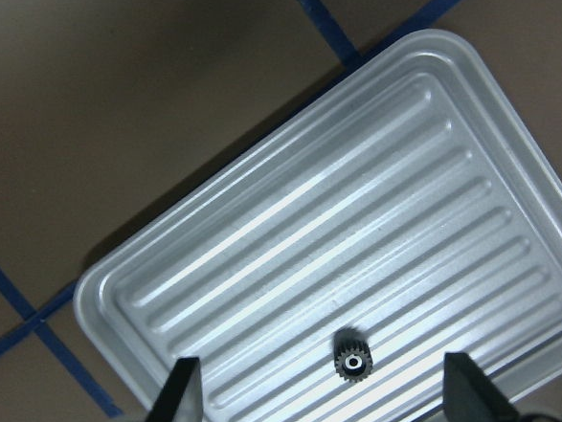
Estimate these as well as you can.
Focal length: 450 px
how far away is the point at 300,122 from the camera in this shot
a) 12 cm
b) 24 cm
c) 47 cm
b
how far away is the point at 61,1 from the camera in this shot
a) 24 cm
b) 49 cm
a
how far away is the point at 23,268 from the camera in this shot
a) 27 cm
b) 41 cm
a
how far away is the point at 301,19 from the camera in this shot
a) 15 cm
b) 23 cm
c) 9 cm
b
